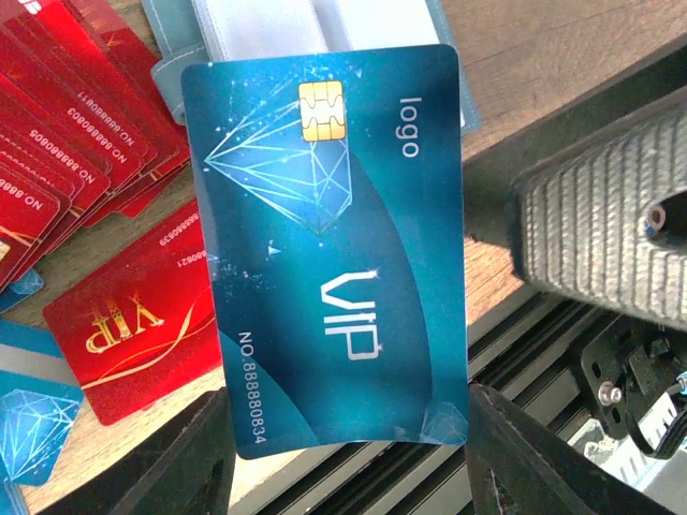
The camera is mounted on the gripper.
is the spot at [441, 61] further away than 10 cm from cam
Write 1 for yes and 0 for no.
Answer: 0
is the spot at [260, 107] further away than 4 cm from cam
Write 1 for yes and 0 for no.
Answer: 1
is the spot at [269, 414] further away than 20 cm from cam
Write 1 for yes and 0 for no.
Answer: 0
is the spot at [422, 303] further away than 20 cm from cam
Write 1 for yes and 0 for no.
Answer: 0
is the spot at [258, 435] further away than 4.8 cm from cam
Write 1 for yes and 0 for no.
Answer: 1
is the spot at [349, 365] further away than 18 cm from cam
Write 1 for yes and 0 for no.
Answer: 0
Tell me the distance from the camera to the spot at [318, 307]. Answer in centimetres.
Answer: About 9.0 cm.
